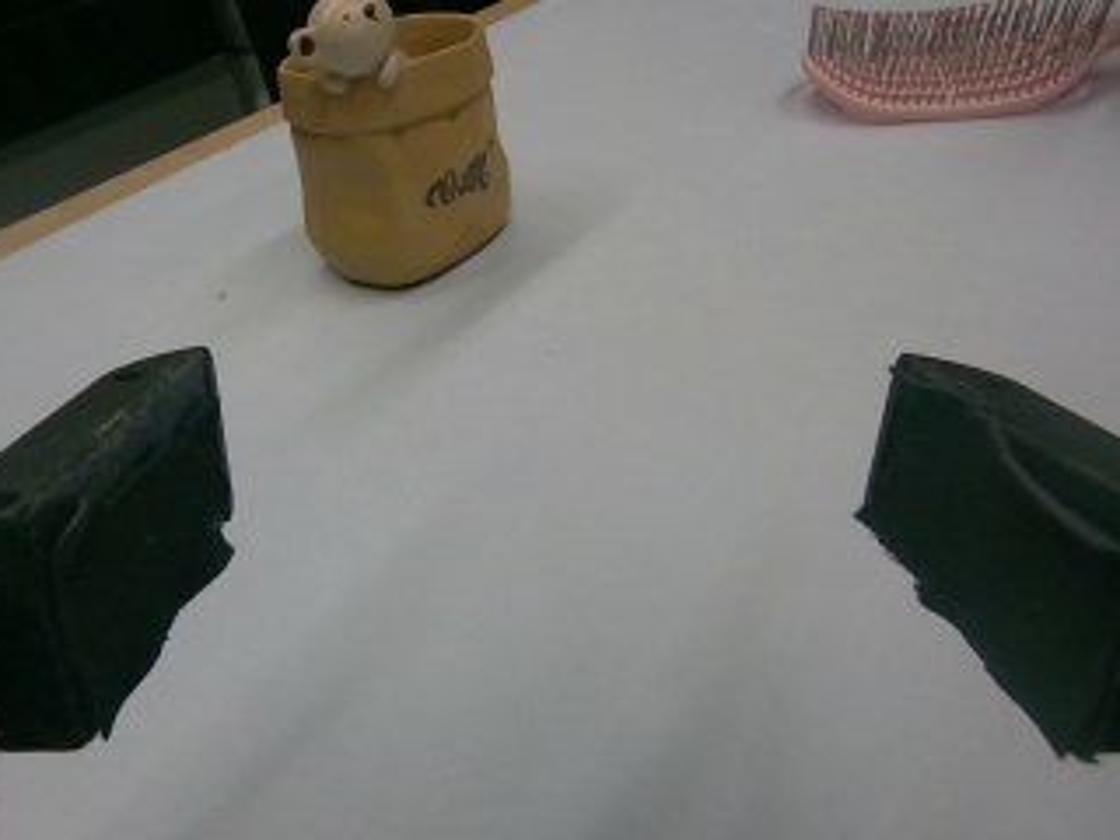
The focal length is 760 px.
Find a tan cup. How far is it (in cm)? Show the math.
Pixel: (400, 159)
Endpoints: (298, 170), (495, 134)
Size in the image = √((495 − 298)² + (170 − 134)²) = 200 px
True size ≈ 7.4 cm
Depth = focal length × true size / size in the image = 760 × 7.4 / 200 = 28.1 cm
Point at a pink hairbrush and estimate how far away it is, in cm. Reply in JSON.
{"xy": [967, 61], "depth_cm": 33.5}
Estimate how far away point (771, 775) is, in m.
0.142
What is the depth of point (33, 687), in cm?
6.9
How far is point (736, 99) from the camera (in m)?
0.385
